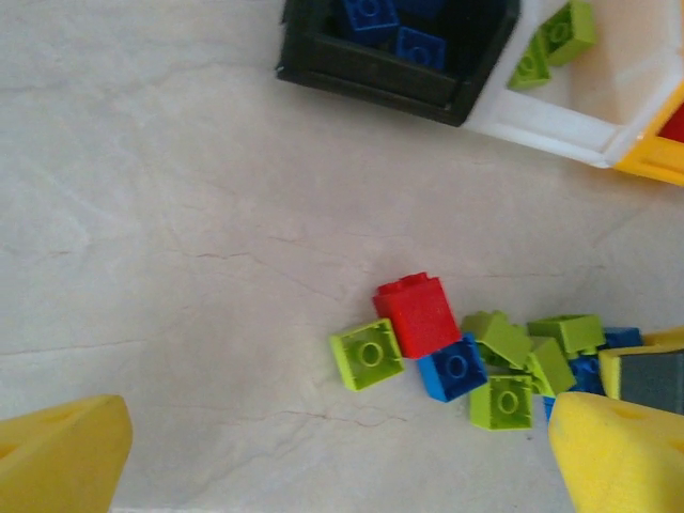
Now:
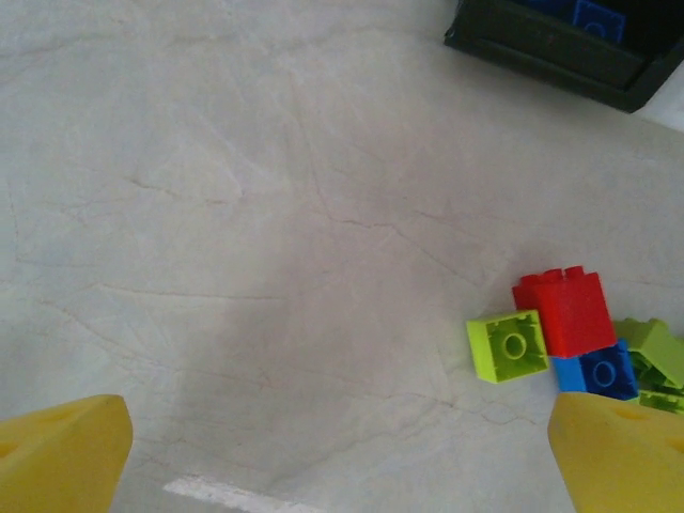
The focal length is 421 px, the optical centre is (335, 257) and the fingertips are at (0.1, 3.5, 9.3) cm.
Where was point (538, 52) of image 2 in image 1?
[364, 80]
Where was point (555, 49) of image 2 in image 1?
[379, 76]
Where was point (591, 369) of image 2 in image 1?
[444, 364]
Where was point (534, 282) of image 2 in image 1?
[385, 292]
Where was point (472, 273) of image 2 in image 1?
[332, 289]
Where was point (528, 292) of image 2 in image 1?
[381, 301]
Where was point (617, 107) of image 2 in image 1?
[445, 122]
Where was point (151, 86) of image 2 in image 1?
out of view
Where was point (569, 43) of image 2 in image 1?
[390, 70]
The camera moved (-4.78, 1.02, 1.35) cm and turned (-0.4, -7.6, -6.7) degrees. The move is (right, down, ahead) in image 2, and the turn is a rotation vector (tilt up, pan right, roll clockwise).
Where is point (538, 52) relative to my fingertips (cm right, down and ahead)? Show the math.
In image 1: (364, 80)
Lens distortion: small
Corrected for the turn = (364, 80) rotated by (0.4, 7.6, 6.7) degrees = (442, 81)
Parallax in x = 442 - 538 = -96 px
Pixels from centre = 442 - 335 = 107 px
Depth = (focal length * move right - pixels from centre * move ahead) / parallax = (421 * (-4.78) - 107 * 1.35) / (-96) = (-2012.38 - 144.45) / (-96) = -2156.83 / (-96) = 22.5 cm
Right of the camera ≈ 10.9 cm
Down from the camera ≈ -11.1 cm
From the fingertips = (right, down, depth) - fingertips = (10.9, -11.1, 22.5) - (0.1, 3.5, 9.3) = (10.8, -14.6, 13.2) cm
Between the fingers? no
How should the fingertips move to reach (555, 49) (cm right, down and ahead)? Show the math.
In image 1: (379, 76)
Lens distortion: small
Corrected for the turn = (379, 76) rotated by (0.4, 7.6, 6.7) degrees = (459, 78)
Parallax in x = 459 - 555 = -96 px
Pixels from centre = 459 - 335 = 124 px
Depth = (focal length * move right - pixels from centre * move ahead) / parallax = (421 * (-4.78) - 124 * 1.35) / (-96) = (-2012.38 - 167.4) / (-96) = -2179.78 / (-96) = 22.7 cm
Right of the camera ≈ 12.0 cm
Down from the camera ≈ -11.4 cm
From the fingertips = (right, down, depth) - fingertips = (12.0, -11.4, 22.7) - (0.1, 3.5, 9.3) = (11.9, -14.9, 13.4) cm
Between the fingers? no
